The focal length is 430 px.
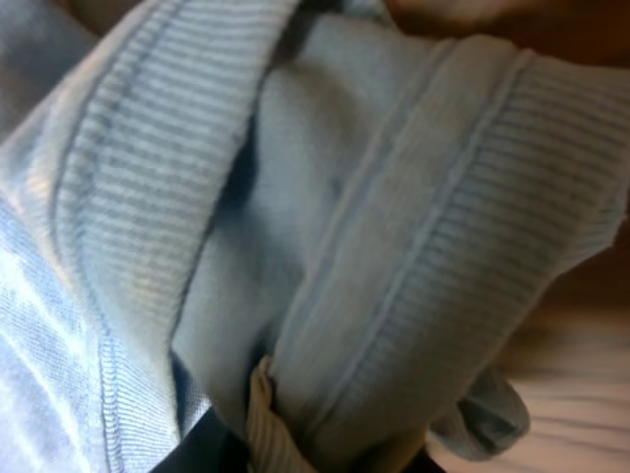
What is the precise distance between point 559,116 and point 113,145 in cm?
7.3

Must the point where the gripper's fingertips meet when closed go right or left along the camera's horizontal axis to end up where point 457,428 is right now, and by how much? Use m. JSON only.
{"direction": "right", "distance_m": 0.032}

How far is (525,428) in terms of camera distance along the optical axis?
8.6 cm

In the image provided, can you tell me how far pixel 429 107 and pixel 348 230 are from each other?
0.022m

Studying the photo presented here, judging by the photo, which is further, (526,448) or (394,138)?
(526,448)

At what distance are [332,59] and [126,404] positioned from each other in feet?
0.355

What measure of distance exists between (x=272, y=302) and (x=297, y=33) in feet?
0.152

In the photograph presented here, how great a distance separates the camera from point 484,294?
64 millimetres

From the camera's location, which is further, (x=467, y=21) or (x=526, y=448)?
(x=526, y=448)

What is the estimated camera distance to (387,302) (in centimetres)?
6.4

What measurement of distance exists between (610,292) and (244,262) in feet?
0.207

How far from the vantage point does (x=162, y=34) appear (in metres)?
0.076

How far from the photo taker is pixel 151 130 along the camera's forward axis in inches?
2.97

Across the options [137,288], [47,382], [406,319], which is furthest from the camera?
[47,382]

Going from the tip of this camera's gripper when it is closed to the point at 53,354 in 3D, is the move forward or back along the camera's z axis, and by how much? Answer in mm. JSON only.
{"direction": "forward", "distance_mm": 33}

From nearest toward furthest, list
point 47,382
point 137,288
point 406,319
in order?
point 406,319, point 137,288, point 47,382

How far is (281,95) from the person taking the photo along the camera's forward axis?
0.071 m

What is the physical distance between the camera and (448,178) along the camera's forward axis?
0.200 ft

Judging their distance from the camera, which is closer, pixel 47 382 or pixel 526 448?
pixel 526 448

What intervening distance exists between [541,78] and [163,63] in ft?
0.200

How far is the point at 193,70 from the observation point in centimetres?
7.3

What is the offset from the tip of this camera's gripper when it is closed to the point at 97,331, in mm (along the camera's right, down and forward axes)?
(-53, -9, 15)

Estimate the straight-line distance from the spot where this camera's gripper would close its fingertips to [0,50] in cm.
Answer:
10.5

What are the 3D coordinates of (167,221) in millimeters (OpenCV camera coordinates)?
(-28, -3, 78)

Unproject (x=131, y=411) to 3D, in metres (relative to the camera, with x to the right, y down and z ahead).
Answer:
(-0.053, 0.051, 0.120)

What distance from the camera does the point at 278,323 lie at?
73mm

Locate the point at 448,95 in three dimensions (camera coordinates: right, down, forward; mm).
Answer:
(20, -21, 63)
